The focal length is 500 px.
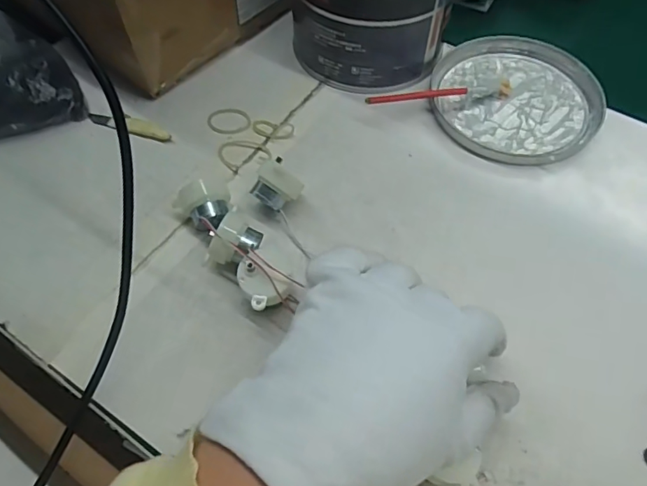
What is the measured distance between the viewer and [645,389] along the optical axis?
280 millimetres

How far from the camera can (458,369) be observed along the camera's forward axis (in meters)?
0.209

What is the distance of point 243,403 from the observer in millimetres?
180

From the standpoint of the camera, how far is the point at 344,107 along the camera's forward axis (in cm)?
39.8

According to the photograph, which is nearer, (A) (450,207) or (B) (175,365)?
(B) (175,365)

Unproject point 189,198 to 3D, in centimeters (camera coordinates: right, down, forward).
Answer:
(-8.5, -2.8, 32.0)

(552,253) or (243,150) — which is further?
(243,150)

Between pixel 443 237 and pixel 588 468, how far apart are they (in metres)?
0.151

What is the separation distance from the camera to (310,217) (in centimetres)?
34.2

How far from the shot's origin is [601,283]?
31.3 centimetres

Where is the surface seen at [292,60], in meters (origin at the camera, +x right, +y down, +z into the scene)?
(-0.026, -0.154, 0.426)

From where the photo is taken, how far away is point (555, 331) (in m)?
0.295

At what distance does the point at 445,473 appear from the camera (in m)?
0.238

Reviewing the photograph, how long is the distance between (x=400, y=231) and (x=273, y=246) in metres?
0.085

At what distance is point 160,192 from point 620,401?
12.06 inches

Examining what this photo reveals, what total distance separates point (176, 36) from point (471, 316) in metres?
0.296

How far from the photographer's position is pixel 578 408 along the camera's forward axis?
274mm

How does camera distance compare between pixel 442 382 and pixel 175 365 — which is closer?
pixel 442 382

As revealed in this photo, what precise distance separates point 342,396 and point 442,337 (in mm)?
54

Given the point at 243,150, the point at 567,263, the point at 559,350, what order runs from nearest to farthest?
the point at 559,350
the point at 567,263
the point at 243,150

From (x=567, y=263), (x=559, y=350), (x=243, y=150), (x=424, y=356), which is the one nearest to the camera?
(x=424, y=356)

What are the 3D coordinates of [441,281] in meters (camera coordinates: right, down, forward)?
(0.072, 0.023, 0.309)

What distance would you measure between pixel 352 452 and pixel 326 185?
0.216 meters
